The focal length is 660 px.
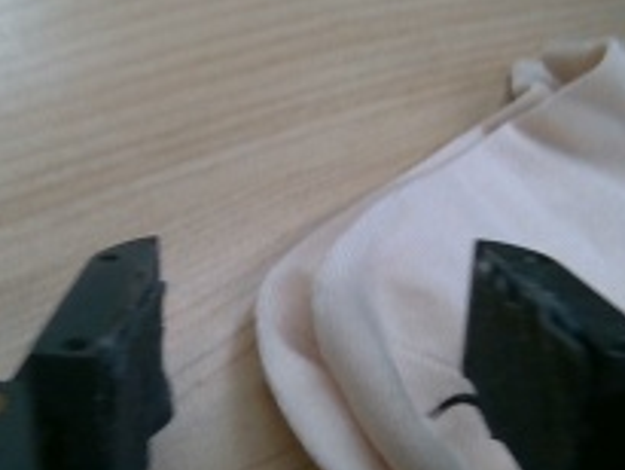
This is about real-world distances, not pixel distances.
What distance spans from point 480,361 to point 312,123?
0.089 metres

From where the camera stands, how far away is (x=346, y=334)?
102 millimetres

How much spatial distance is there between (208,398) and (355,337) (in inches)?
1.30

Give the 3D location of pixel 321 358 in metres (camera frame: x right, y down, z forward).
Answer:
(0.001, 0.020, 0.105)

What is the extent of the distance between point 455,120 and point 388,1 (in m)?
0.049

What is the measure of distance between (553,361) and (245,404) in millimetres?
59

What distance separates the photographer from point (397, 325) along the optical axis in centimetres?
11.6

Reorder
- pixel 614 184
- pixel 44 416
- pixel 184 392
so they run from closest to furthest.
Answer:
pixel 44 416
pixel 184 392
pixel 614 184

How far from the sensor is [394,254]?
131mm

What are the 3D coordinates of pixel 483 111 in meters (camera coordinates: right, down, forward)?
(0.047, -0.034, 0.195)

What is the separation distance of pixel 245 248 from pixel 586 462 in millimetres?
83

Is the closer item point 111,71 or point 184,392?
point 184,392

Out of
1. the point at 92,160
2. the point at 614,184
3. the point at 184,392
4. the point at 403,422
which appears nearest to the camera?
the point at 403,422

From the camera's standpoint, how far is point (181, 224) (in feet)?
0.450

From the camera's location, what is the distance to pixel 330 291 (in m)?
0.109

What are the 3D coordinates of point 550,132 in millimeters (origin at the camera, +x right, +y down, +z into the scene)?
(61, -26, 180)

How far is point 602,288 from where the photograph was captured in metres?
0.157

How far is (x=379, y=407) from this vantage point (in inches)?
3.79

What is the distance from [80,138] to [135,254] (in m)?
0.063

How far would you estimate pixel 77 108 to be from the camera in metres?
0.146

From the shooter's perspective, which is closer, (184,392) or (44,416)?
(44,416)

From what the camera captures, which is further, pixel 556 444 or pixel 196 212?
pixel 196 212

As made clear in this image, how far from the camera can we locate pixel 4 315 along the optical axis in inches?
4.44
